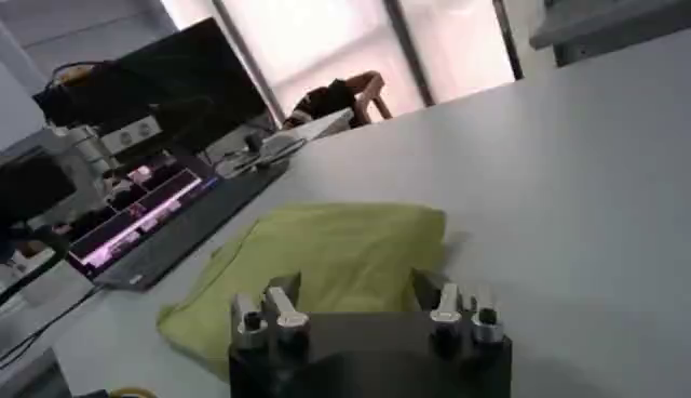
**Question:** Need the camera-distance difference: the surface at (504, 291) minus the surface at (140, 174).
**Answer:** -0.599 metres.

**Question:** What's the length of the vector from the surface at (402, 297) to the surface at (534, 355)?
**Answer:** 0.082 metres.

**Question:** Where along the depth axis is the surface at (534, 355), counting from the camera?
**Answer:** 0.166 metres.

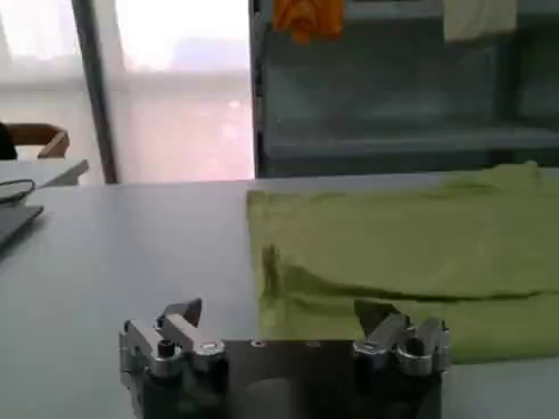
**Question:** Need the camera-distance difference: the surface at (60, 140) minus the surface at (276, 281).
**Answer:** 0.993 metres.

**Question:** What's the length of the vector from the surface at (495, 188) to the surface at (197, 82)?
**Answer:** 1.340 metres.

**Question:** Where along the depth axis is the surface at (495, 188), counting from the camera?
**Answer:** 0.512 metres.

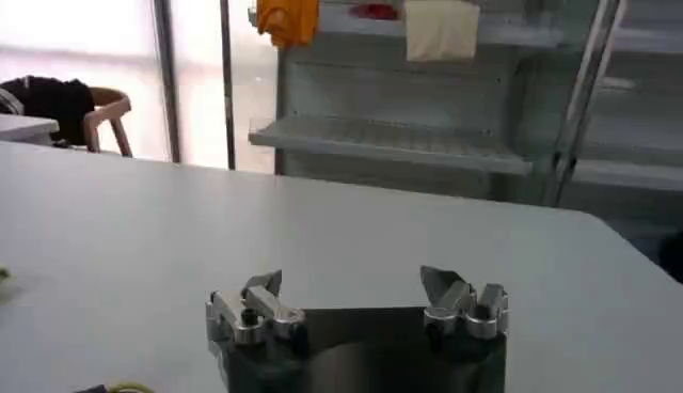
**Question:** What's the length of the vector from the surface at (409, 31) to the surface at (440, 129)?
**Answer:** 0.495 metres.

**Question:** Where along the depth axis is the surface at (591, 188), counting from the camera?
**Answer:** 1.338 metres.

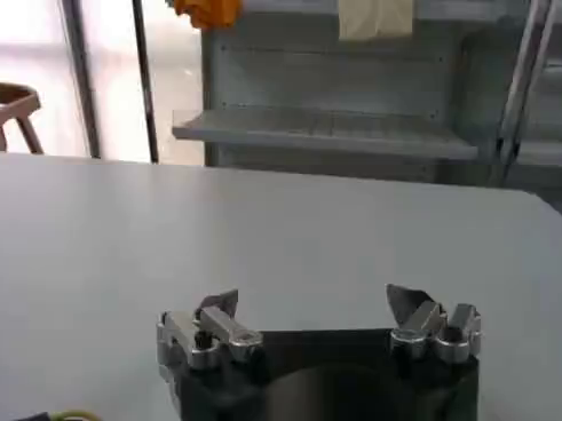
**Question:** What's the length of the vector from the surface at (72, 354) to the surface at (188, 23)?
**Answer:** 1.618 metres.

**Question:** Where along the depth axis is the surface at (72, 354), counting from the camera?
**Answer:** 0.254 metres.

